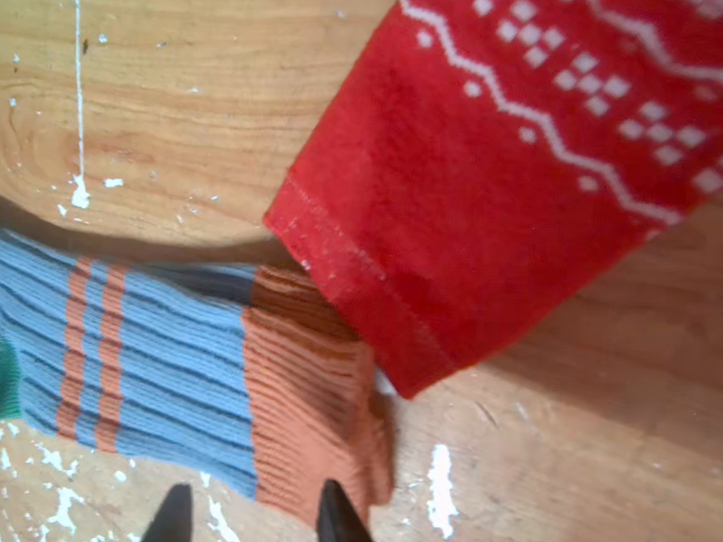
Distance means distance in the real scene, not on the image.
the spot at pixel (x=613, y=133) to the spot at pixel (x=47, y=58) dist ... 207 mm
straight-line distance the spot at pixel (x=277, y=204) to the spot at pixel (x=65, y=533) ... 210 mm
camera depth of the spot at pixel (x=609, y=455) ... 129 mm
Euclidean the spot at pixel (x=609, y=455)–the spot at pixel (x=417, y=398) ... 48 mm
